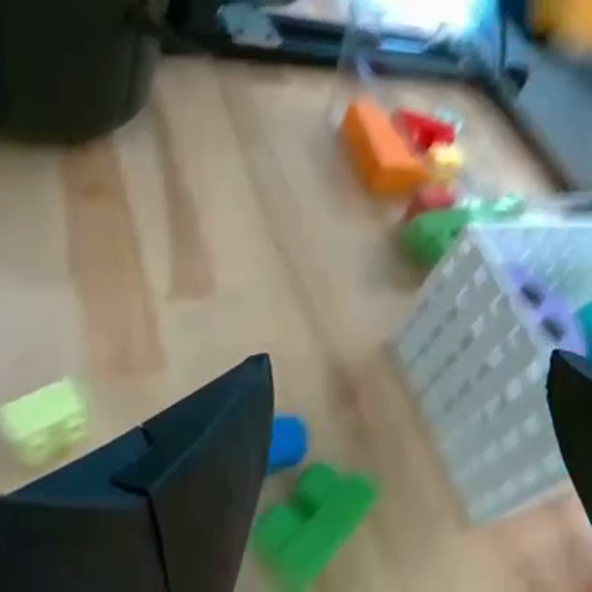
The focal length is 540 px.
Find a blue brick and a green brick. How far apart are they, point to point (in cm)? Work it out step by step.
Blue brick: pixel (285, 441), depth ≈ 28.7 cm
Green brick: pixel (318, 502), depth ≈ 27.7 cm
Gap across the image ≈ 3.4 cm
Depth gap = 28.7 - 27.7 = 1.0 cm
Distance = sqrt(gap across the image^2 + depth gap^2) = sqrt(3.4^2 + 1.0^2) = 3.5 cm
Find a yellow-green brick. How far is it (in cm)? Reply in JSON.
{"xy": [45, 415], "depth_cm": 24.8}
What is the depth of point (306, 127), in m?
0.51
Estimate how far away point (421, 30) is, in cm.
70.0
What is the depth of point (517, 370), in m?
0.28
